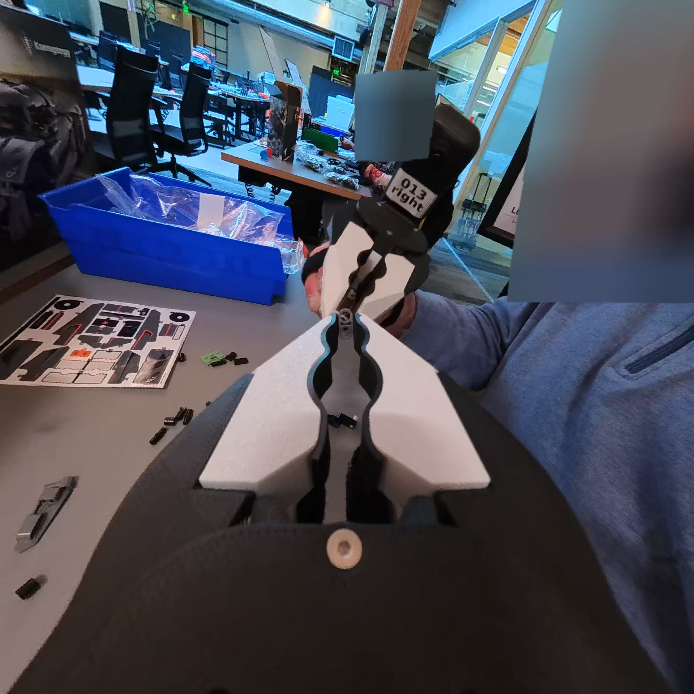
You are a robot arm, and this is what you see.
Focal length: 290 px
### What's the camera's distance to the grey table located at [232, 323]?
That's 41.5 centimeters.

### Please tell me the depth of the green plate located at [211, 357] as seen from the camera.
Around 35.0 centimeters.

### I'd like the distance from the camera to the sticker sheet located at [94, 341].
That's 32.8 centimeters.

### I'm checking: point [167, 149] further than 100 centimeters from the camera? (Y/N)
Y

